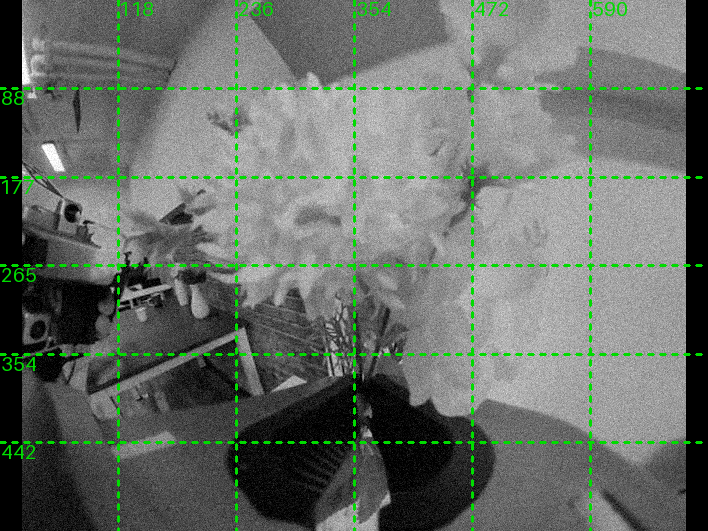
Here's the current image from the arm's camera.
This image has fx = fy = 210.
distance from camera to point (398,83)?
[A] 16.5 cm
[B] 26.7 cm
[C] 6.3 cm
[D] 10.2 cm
[B]
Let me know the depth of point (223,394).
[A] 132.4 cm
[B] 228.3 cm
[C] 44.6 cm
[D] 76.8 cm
[A]
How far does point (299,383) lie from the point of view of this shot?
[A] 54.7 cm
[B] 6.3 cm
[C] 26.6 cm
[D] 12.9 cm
[A]
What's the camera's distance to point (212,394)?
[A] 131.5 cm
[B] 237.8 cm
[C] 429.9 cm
[A]
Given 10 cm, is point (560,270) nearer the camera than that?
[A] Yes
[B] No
[B]
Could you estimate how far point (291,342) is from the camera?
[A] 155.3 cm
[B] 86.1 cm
[B]
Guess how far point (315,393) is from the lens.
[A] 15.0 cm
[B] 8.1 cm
[B]
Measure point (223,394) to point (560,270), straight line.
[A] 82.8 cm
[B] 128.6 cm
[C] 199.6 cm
[C]
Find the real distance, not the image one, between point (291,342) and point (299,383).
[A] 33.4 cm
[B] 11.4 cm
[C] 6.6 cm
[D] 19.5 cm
[A]
